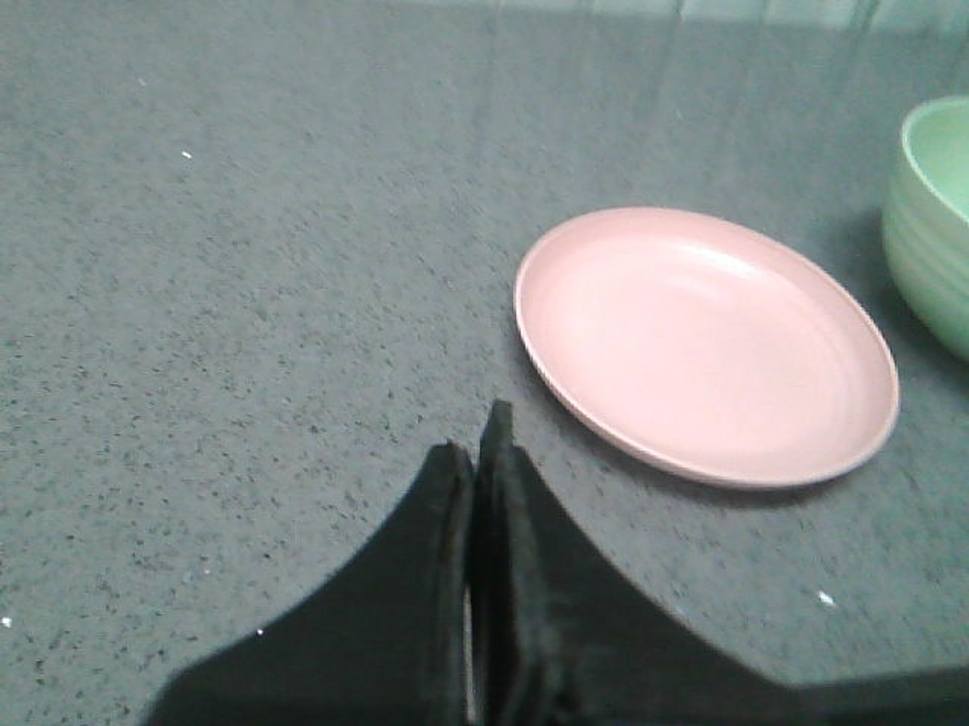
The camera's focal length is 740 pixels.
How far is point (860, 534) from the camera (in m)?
0.34
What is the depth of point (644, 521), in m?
0.33
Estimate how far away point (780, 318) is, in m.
0.43
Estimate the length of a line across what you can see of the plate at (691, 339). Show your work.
True span ≈ 19.7 cm
Edges: (524, 258), (885, 439)
Span in pixels = √((885 - 524)² + (439 - 258)²) = 404 px
